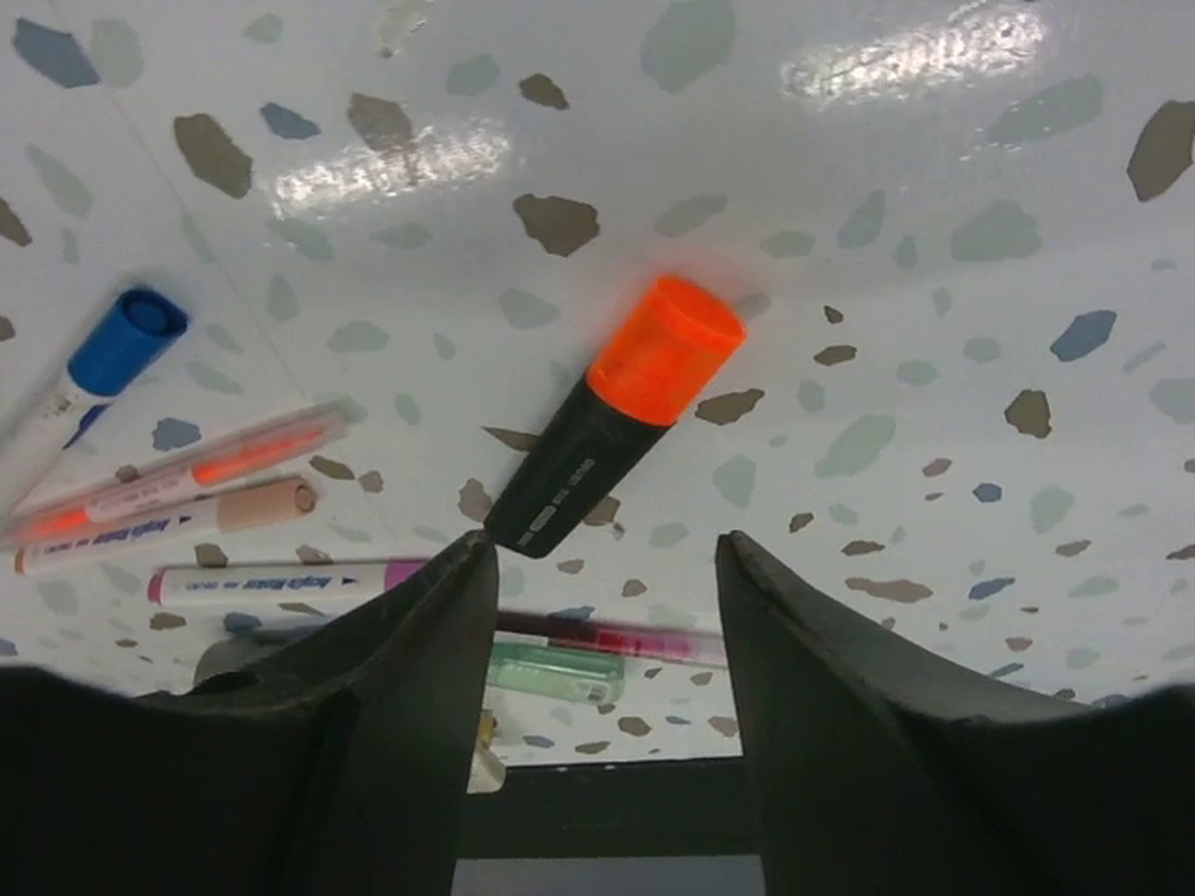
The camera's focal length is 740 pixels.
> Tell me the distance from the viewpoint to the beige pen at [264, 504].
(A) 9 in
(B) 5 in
(A)
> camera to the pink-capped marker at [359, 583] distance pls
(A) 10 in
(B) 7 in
(A)
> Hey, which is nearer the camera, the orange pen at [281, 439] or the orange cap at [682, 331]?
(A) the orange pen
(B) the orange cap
(B)
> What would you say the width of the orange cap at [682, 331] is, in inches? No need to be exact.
1 in.
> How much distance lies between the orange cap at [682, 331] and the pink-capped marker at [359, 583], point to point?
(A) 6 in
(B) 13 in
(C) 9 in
(A)
